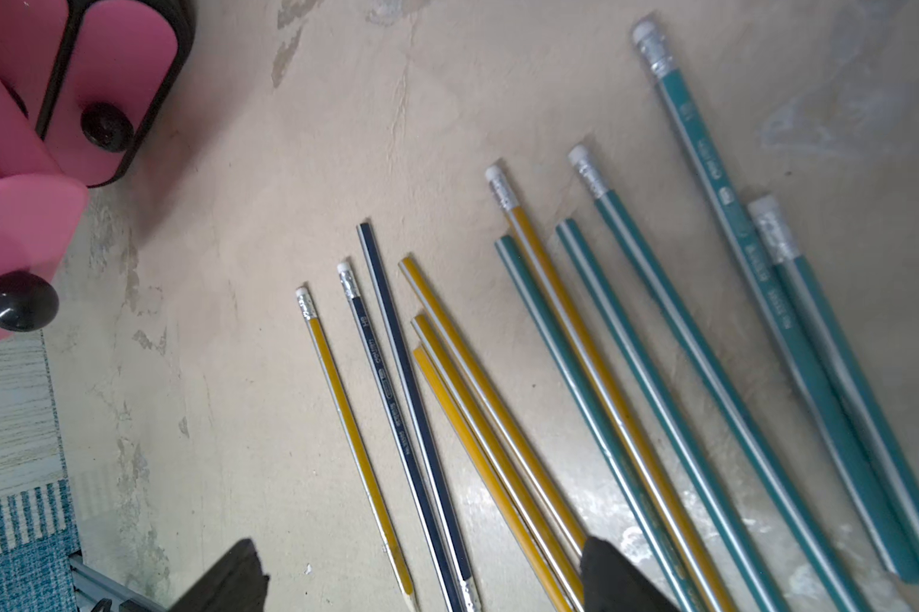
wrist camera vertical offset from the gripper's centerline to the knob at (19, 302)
1.0 centimetres up

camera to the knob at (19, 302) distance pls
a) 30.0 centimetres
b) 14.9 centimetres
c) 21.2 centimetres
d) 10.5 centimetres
c

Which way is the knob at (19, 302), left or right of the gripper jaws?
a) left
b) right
a

